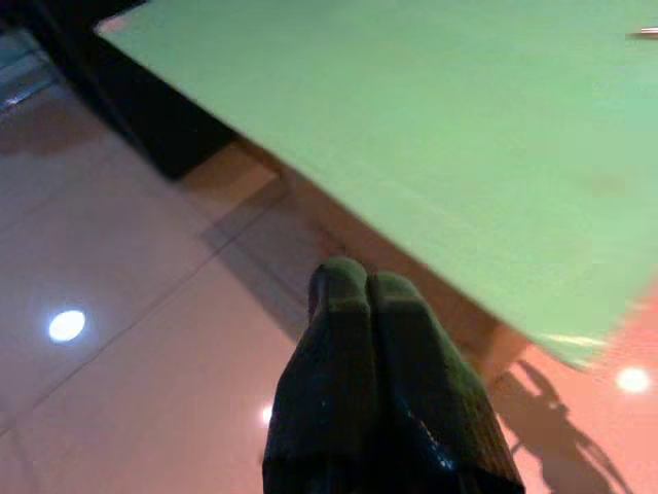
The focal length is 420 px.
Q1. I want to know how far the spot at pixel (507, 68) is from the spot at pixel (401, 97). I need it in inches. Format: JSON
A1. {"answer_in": 2.6}

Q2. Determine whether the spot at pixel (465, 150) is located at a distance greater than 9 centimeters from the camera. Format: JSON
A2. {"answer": true}

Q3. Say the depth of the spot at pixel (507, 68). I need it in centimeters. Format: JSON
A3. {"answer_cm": 25.5}

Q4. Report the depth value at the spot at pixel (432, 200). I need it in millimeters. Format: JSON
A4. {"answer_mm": 206}

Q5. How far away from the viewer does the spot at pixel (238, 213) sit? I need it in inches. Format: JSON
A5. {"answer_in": 38.6}

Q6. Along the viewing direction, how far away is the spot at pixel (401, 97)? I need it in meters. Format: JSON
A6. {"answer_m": 0.257}

